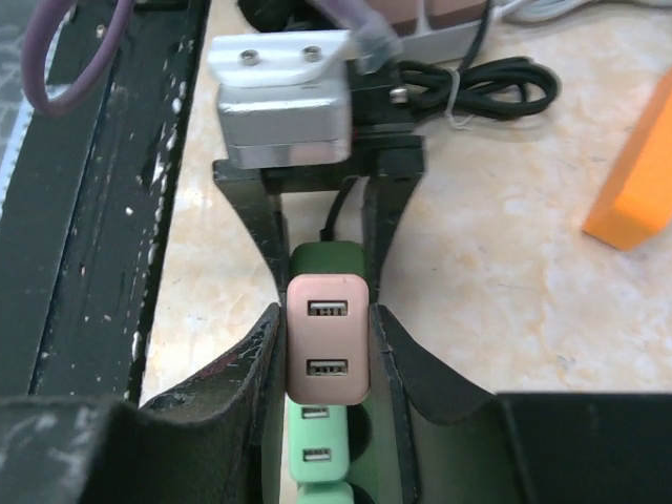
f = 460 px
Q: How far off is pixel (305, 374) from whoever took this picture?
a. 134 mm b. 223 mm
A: a
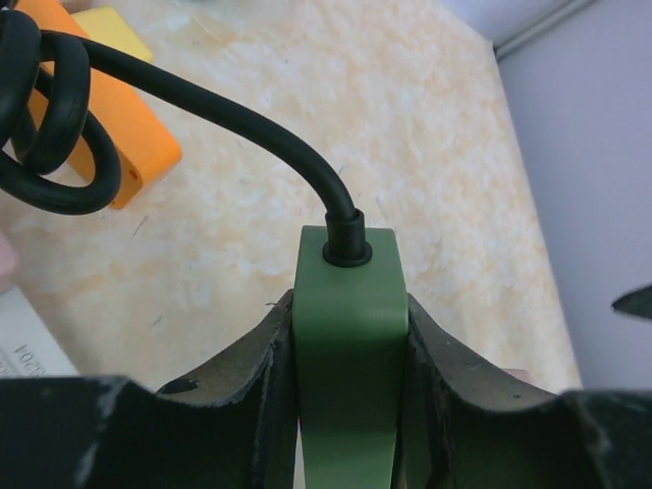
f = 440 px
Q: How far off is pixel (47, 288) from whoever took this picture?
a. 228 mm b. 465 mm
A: a
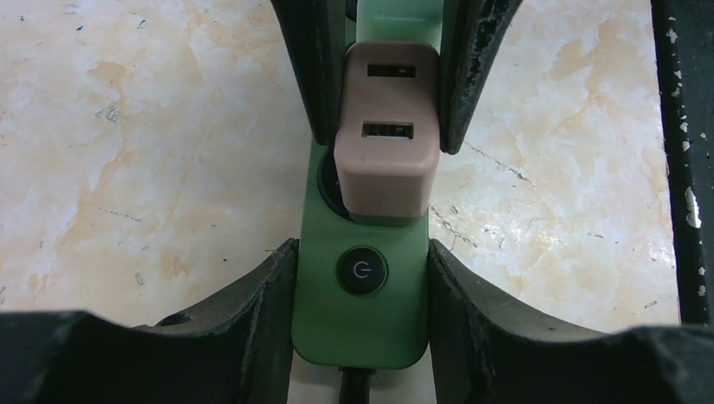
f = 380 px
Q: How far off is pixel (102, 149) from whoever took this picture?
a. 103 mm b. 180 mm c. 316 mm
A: b
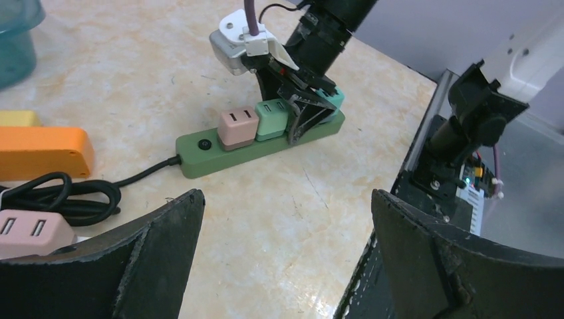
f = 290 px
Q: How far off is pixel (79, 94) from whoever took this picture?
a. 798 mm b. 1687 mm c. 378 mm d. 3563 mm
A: c
